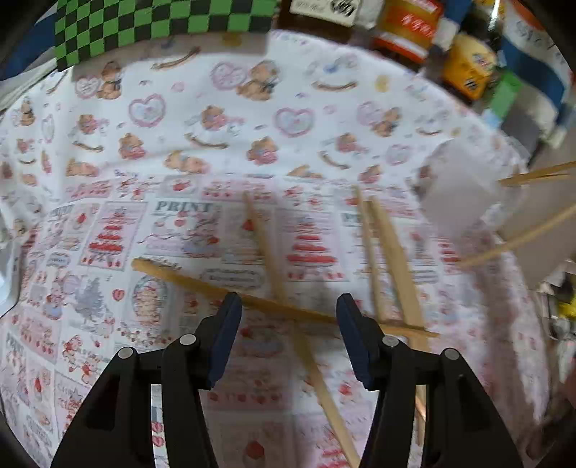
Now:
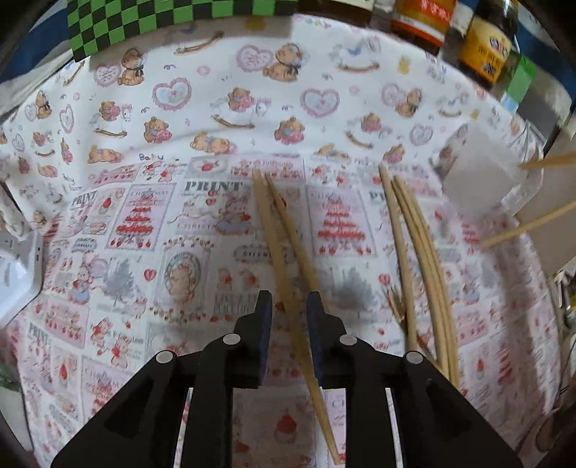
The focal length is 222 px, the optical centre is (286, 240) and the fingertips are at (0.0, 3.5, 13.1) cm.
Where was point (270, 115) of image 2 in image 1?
[243, 134]
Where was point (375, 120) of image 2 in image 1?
[351, 140]
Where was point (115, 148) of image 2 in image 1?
[92, 162]
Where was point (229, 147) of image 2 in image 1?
[202, 166]
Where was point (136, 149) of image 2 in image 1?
[112, 165]
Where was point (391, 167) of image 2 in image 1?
[366, 188]
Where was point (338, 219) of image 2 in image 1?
[309, 242]
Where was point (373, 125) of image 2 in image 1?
[348, 145]
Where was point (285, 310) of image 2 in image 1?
[251, 337]
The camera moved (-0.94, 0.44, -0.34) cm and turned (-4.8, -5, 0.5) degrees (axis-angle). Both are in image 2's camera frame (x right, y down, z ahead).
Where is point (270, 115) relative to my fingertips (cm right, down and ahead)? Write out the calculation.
Match in image 1: (243, 134)
Lens distortion: too large to triangulate
Estimated depth ≈ 18.1 cm
Right of the camera ≈ -1.5 cm
Down from the camera ≈ -11.6 cm
Offset = (right, down, depth) - fingertips = (-1.5, -11.6, 18.1) - (0.0, 3.5, 13.1) = (-1.5, -15.1, 5.0) cm
Would closing now pinch that exact spot? no
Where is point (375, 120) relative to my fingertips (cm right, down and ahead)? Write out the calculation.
Match in image 1: (351, 140)
Lens distortion: too large to triangulate
Estimated depth ≈ 19.1 cm
Right of the camera ≈ 9.2 cm
Down from the camera ≈ -12.4 cm
Offset = (right, down, depth) - fingertips = (9.2, -12.4, 19.1) - (0.0, 3.5, 13.1) = (9.2, -15.9, 6.0) cm
Would closing now pinch that exact spot? no
